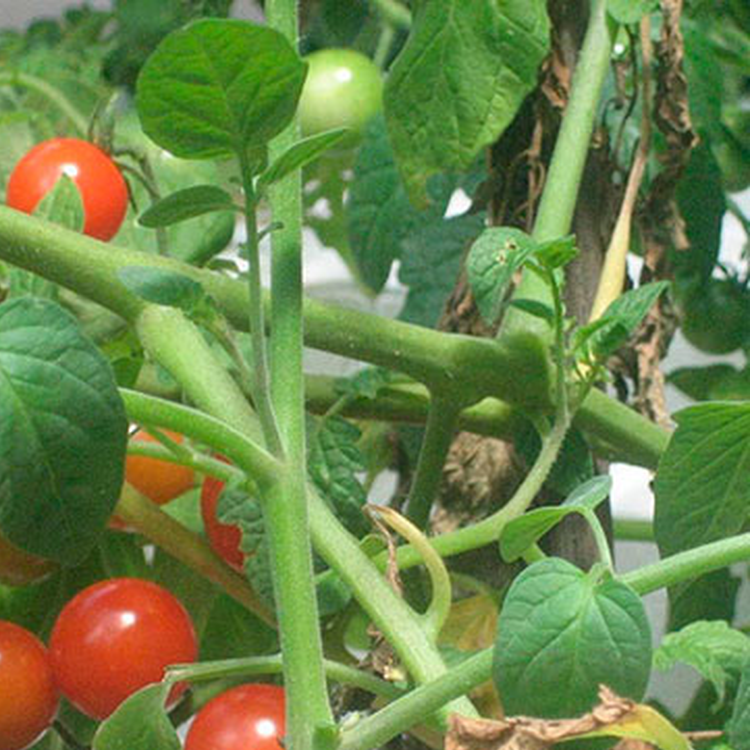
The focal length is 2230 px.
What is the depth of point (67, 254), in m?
0.385
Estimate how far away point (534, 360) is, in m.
0.406
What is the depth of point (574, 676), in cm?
31.0
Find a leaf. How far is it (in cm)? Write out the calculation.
Location: (42, 431)
Edges: (21, 300), (65, 564)
Apparent span = √((65 − 21)² + (564 − 300)²) = 268 px
Actual span ≈ 3.8 cm
Depth = focal length × actual span / apparent span = 2230 × 3.8 / 268 = 31.6 cm
